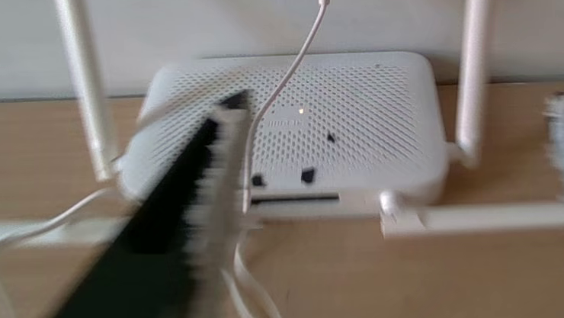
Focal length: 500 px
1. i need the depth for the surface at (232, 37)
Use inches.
14.0
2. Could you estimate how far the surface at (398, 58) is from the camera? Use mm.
343
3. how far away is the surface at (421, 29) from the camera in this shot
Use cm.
33.4
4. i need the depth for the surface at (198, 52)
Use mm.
367
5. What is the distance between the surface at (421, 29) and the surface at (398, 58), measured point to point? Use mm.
26
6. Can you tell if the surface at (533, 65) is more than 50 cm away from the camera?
no
